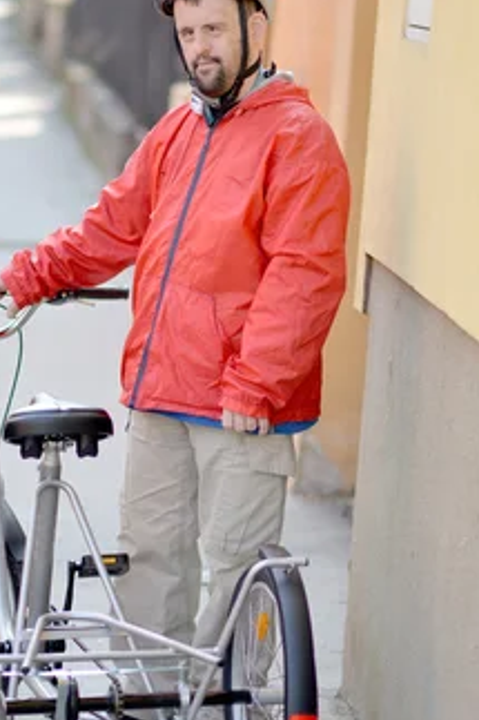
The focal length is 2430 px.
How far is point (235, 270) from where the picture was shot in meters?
5.05

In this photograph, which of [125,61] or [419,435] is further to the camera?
[125,61]

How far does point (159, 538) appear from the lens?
5413 mm

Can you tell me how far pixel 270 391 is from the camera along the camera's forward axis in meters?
4.91

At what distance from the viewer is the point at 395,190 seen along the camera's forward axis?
18.0ft

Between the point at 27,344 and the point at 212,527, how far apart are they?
6.32 metres

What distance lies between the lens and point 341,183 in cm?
500

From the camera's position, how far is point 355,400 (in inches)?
329

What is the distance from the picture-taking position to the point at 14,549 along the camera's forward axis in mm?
5029

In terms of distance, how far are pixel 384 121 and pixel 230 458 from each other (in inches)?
40.4

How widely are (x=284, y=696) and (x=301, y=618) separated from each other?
6.2 inches

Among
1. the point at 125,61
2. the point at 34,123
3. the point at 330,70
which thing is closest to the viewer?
the point at 330,70

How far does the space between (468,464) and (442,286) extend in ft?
1.37

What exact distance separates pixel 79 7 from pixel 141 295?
2448cm

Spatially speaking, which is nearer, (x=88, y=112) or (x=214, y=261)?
(x=214, y=261)

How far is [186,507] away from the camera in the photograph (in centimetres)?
542

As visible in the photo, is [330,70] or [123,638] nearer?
[123,638]

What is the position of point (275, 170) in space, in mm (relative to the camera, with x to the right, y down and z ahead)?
(73, -388, 4984)

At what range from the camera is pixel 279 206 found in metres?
4.98

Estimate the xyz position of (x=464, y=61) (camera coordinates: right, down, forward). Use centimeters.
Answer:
(44, -58, 478)

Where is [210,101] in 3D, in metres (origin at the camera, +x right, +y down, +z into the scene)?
(-0.06, -0.54, 5.09)

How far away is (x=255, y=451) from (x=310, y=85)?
4.22 m

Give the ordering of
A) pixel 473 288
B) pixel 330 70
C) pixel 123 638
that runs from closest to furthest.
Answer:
pixel 473 288 → pixel 123 638 → pixel 330 70
